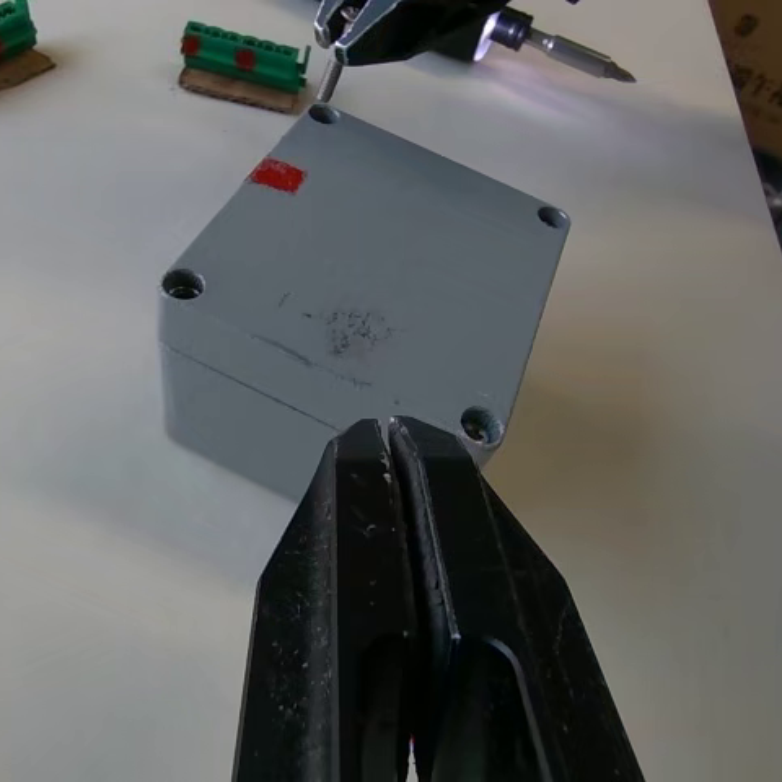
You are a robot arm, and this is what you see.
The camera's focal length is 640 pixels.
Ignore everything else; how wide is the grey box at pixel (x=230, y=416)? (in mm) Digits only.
72
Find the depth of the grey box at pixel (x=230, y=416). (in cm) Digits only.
14.2
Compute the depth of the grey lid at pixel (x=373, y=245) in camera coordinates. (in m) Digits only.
0.141
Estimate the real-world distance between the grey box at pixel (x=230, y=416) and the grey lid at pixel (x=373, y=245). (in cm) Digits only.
4.9
